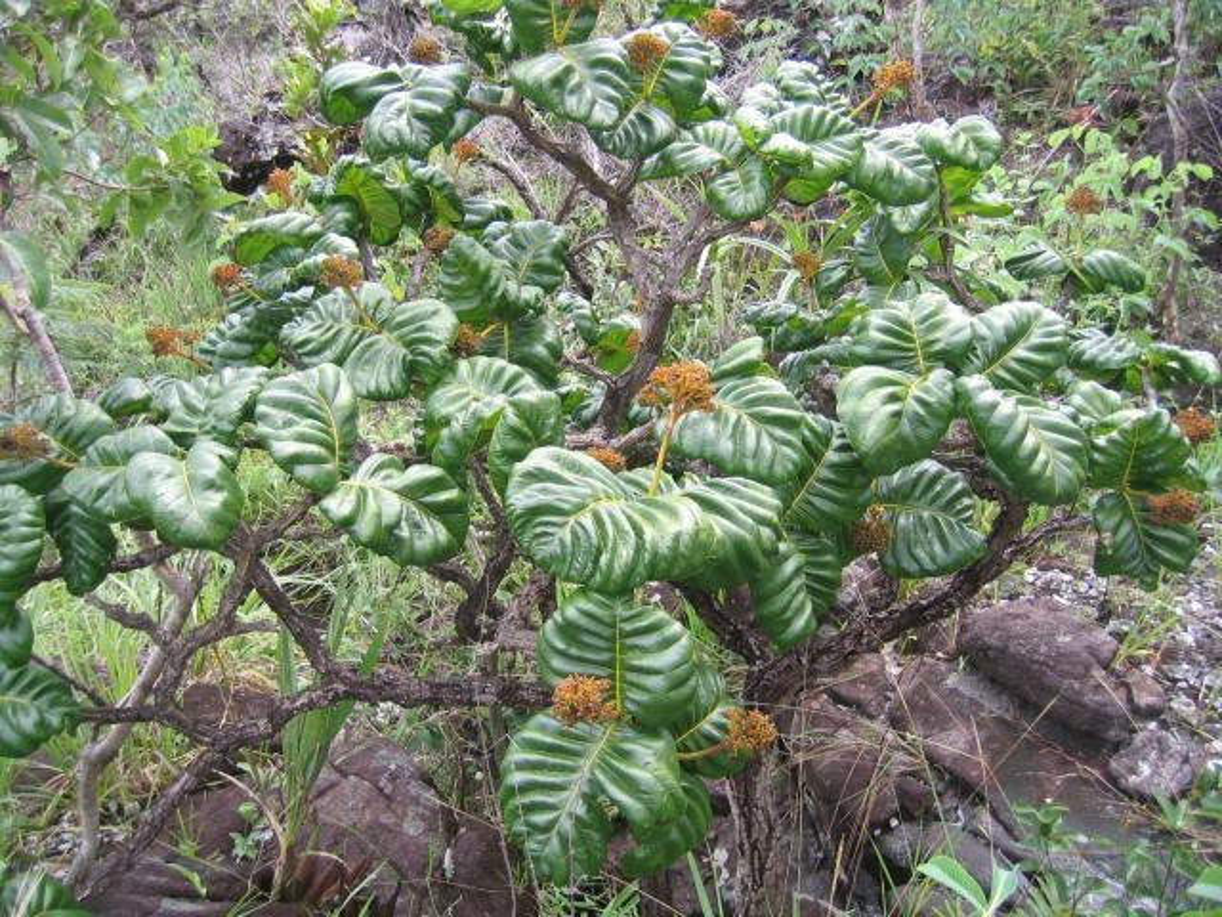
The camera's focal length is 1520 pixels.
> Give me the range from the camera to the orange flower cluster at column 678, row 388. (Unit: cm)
Looks like 128.6 cm.
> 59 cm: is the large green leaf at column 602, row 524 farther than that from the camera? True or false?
True
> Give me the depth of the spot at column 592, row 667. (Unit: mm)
Roughly 1299 mm.
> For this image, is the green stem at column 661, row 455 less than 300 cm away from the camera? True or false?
True
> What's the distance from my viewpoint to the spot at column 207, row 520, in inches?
Its depth is about 48.2 in.
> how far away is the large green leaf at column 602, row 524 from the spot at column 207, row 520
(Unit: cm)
I'd say 32.0 cm.
